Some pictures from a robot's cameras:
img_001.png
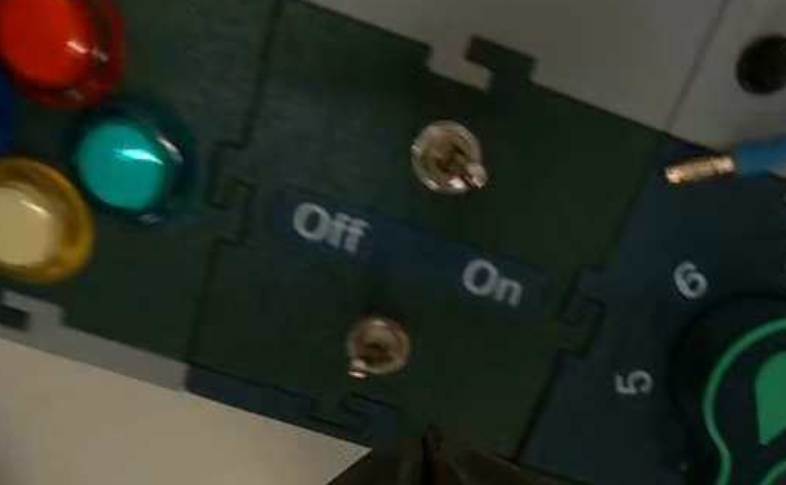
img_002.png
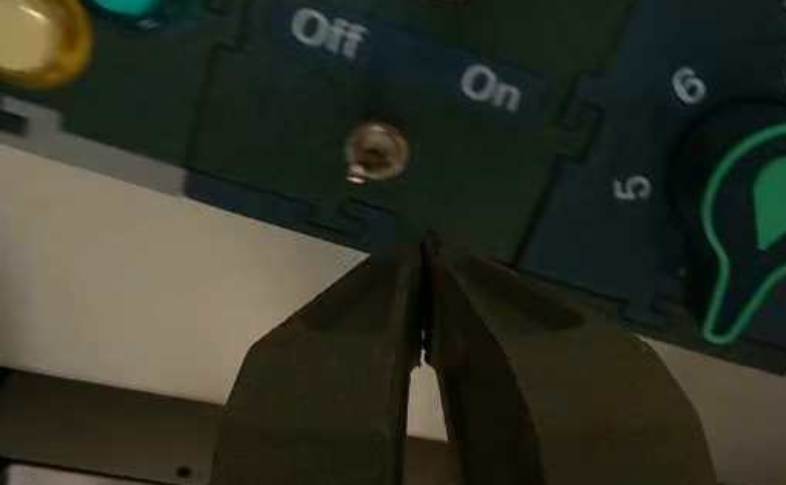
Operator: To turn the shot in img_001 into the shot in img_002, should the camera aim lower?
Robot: Yes
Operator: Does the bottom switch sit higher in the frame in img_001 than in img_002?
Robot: No
